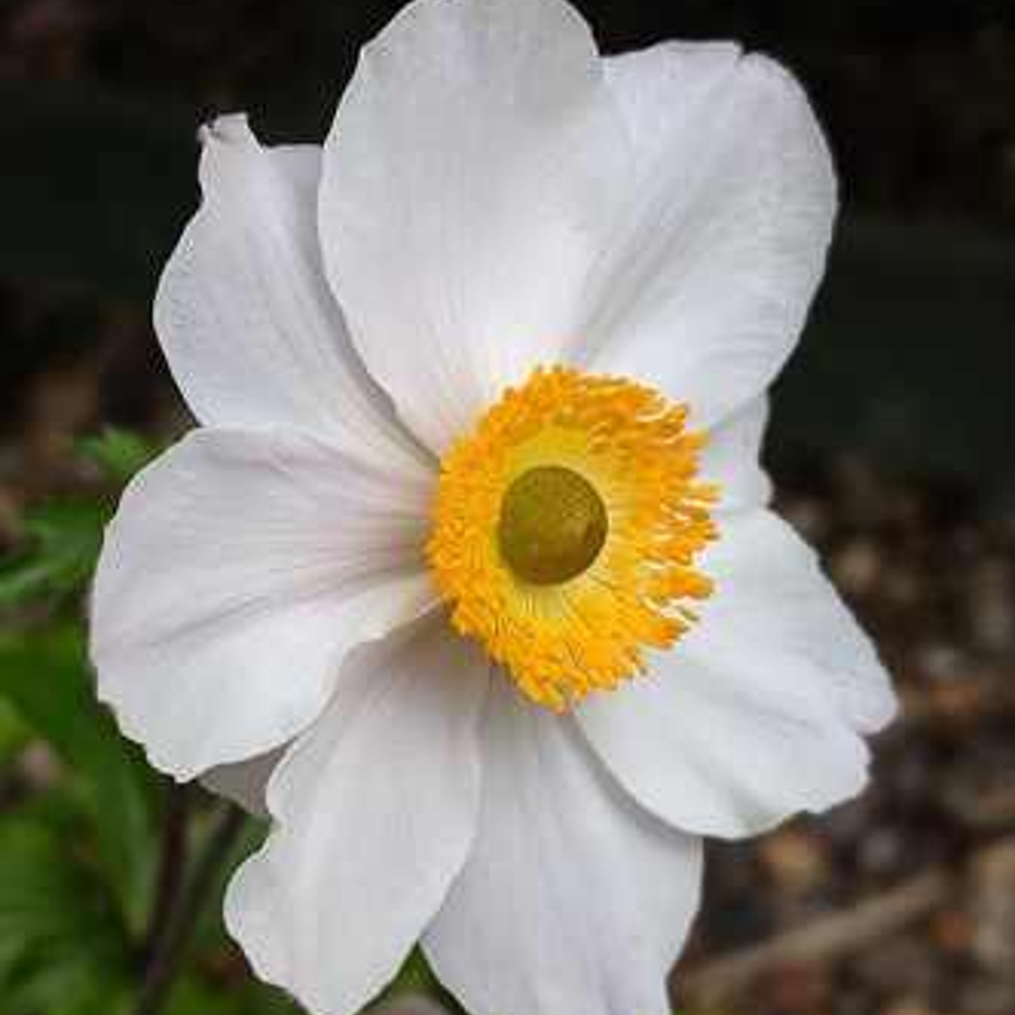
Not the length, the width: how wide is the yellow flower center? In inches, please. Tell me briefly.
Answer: Maybe 1.0 inches.
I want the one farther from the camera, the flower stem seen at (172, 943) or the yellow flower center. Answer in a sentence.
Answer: The flower stem is further away.
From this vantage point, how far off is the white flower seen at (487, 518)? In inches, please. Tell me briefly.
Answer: Depth: 8.4 inches.
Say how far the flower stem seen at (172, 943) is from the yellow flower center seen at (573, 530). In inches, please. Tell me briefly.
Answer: Roughly 2.8 inches.
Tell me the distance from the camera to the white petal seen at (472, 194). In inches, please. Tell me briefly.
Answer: 8.4 inches.
